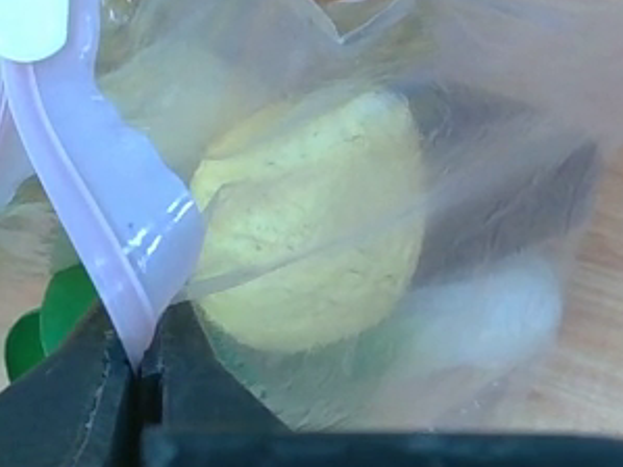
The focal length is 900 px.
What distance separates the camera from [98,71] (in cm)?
13.0

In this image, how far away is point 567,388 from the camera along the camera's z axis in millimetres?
429

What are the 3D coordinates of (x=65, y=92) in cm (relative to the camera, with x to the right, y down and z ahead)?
(-3.4, -2.0, 12.1)

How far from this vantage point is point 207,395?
0.096 m

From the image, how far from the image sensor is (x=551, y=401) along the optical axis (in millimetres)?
430

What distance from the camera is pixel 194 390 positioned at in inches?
3.81

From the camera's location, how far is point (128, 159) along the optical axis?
4.87 inches

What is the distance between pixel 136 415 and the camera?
10.2 centimetres

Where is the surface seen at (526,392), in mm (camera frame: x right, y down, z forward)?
(96, 72, 429)

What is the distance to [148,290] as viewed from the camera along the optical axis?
12.0 cm

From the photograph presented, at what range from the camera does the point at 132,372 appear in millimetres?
108

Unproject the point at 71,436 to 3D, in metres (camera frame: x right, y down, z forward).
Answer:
(-0.023, 0.019, 0.083)
